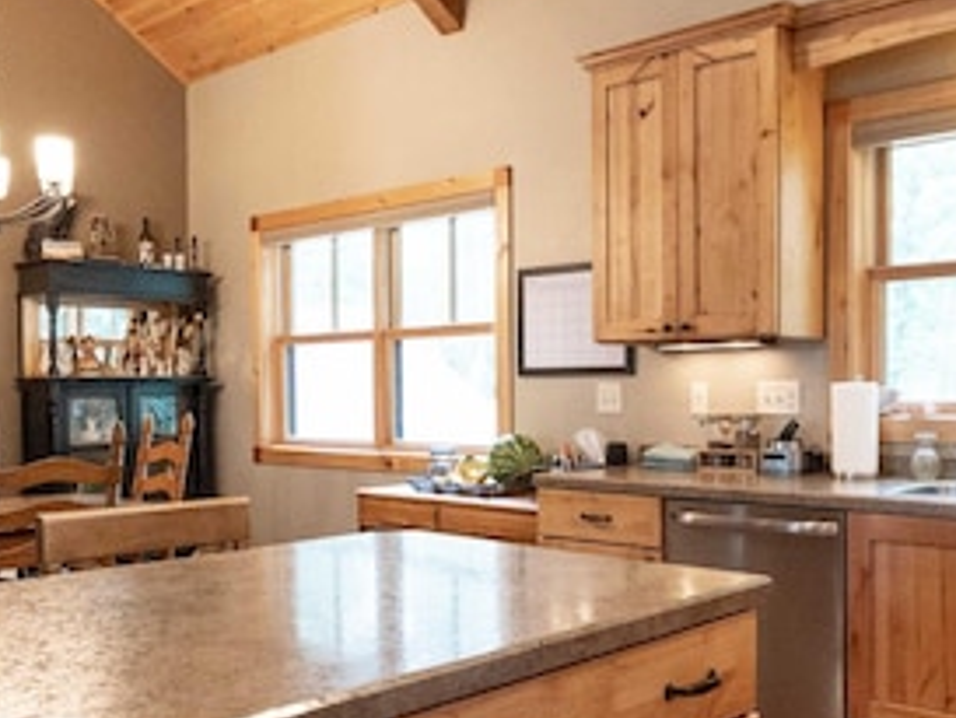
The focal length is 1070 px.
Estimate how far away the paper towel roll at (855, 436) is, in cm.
358.0
